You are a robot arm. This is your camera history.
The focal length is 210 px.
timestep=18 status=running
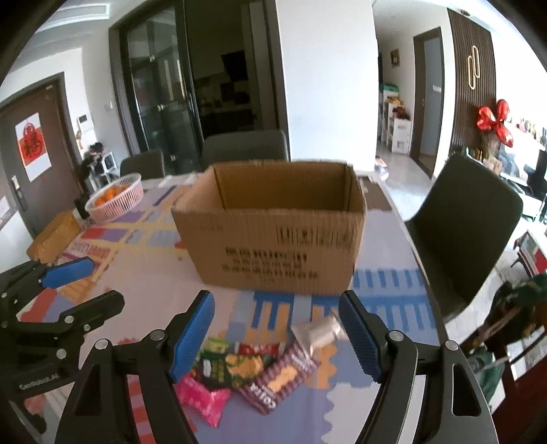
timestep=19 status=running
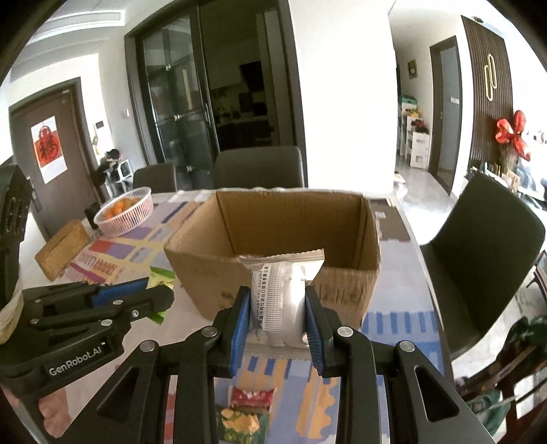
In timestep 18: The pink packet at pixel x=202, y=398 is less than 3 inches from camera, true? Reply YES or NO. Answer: NO
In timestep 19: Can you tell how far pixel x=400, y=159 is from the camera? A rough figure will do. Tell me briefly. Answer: 125 inches or so.
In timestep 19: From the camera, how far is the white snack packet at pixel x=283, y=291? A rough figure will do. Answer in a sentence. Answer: It's about 4 inches away.
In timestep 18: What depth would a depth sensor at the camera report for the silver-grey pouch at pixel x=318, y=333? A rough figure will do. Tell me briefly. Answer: 9 inches from the camera.
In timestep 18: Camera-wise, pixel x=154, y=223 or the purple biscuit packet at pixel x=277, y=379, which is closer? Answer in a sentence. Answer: It looks like the purple biscuit packet at pixel x=277, y=379 is nearer.
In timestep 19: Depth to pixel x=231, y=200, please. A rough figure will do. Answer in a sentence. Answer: It's 13 inches away.
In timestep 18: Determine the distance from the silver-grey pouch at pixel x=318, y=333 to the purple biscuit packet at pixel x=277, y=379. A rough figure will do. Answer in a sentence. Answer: I get 3 inches.
